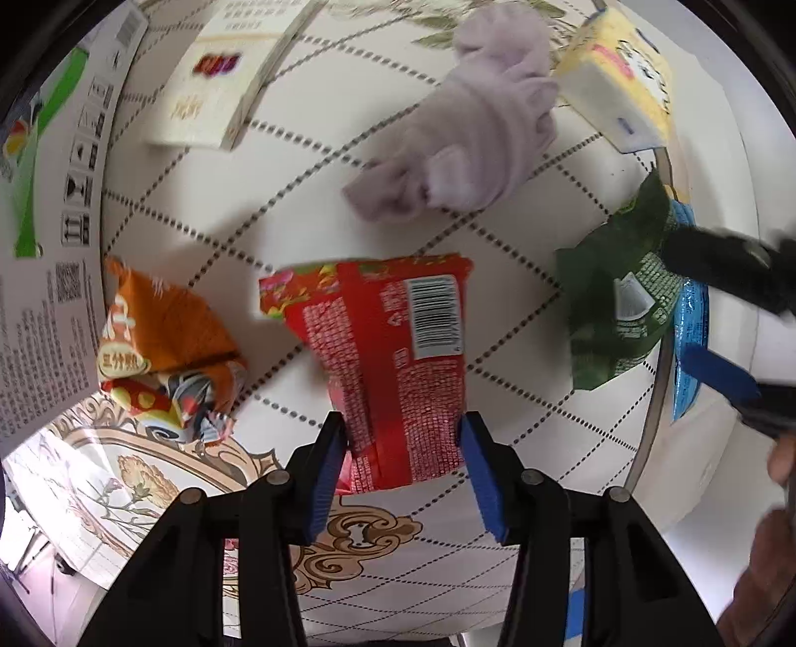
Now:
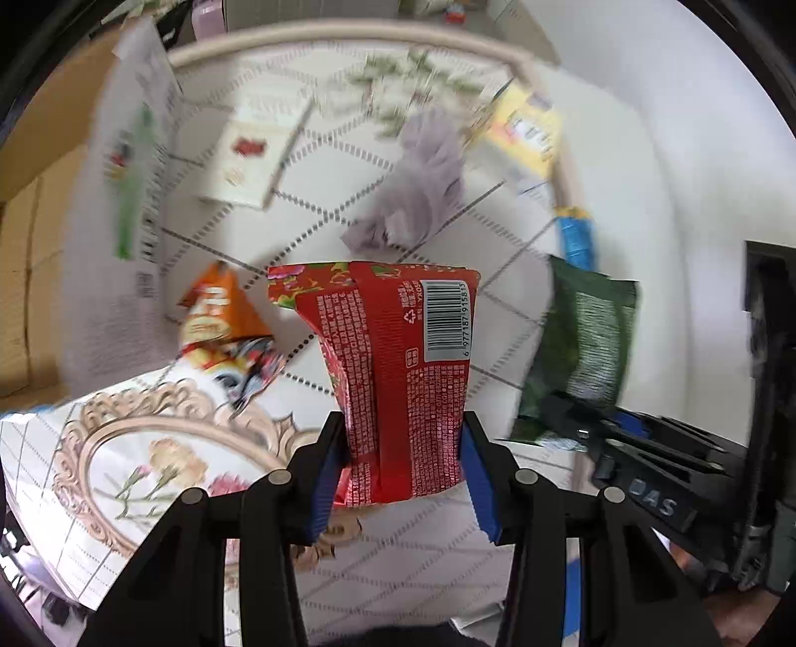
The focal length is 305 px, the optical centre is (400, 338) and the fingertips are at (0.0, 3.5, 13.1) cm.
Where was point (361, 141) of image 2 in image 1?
[391, 49]
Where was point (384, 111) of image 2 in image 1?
[429, 14]
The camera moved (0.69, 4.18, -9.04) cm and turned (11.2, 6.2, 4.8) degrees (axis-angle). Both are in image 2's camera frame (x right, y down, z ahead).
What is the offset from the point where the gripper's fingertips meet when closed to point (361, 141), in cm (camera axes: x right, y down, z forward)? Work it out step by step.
In image 1: (391, 49)
Lens distortion: too large to triangulate
Estimated depth ≈ 21.1 cm
Right of the camera ≈ -3.2 cm
Down from the camera ≈ -16.2 cm
Offset = (right, down, depth) - fingertips = (-3.2, -16.2, 21.1) - (0.0, 3.5, 13.1) = (-3.2, -19.7, 8.0) cm
If I closed now, would that point be between the fingertips? no
